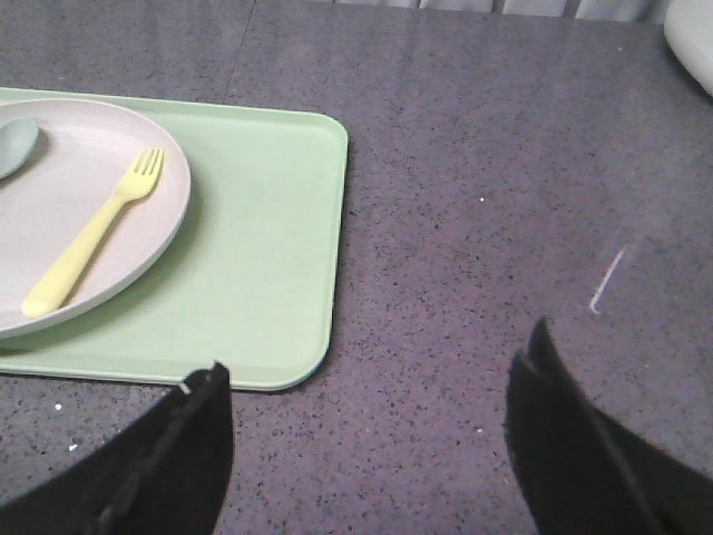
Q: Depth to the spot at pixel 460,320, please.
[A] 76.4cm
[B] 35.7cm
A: B
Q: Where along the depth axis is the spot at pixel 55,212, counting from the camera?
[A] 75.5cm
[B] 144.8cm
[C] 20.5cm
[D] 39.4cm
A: D
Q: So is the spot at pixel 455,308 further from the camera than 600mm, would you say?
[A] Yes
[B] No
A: B
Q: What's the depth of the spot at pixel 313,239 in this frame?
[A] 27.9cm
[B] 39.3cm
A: B
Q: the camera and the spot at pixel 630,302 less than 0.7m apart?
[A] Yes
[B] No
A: A
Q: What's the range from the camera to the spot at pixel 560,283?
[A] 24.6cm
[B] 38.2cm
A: B
